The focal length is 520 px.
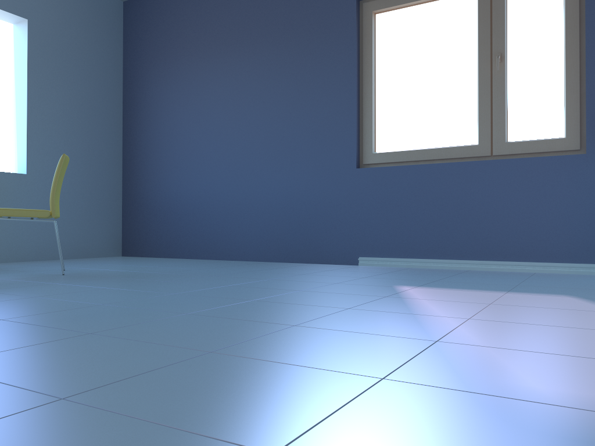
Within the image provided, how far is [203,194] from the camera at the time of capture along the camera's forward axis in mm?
4516

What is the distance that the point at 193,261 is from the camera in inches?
166

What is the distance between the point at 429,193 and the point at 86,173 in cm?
306

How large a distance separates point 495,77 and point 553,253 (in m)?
1.18

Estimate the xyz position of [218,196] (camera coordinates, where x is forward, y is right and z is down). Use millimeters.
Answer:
(4430, -682, -227)

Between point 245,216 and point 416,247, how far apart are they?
1470 millimetres

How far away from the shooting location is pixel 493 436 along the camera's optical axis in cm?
65

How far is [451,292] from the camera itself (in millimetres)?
2141

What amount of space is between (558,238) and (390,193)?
1106 millimetres

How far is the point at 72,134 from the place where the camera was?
456 cm

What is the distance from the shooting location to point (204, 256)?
4496 millimetres

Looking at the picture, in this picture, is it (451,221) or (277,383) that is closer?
(277,383)

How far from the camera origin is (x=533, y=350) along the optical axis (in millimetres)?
1120

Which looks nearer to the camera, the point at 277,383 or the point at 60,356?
the point at 277,383

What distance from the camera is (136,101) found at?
494 cm

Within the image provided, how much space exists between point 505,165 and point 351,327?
231 cm

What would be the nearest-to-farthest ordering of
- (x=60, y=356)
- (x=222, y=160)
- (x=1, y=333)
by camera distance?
(x=60, y=356) < (x=1, y=333) < (x=222, y=160)

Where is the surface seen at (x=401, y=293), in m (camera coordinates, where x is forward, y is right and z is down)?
(2.12, 0.43, 0.29)

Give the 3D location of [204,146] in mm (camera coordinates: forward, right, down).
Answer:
(4515, -817, -670)

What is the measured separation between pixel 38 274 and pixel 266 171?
1879 millimetres

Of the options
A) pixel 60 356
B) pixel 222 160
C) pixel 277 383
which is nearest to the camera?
pixel 277 383

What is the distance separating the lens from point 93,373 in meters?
0.94

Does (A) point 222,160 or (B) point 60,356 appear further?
(A) point 222,160
